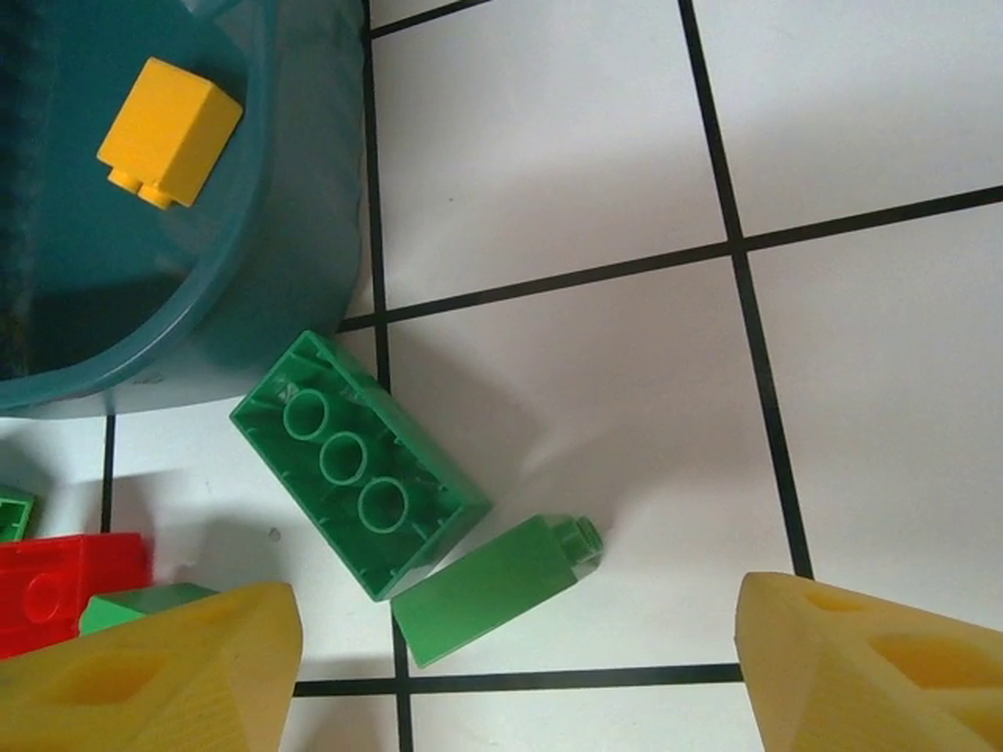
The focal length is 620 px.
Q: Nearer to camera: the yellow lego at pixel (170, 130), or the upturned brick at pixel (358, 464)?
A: the upturned brick
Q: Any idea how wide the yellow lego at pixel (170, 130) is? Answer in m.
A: 0.03 m
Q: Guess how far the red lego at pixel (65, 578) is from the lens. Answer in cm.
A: 17 cm
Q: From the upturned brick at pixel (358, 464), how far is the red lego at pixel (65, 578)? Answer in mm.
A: 88 mm
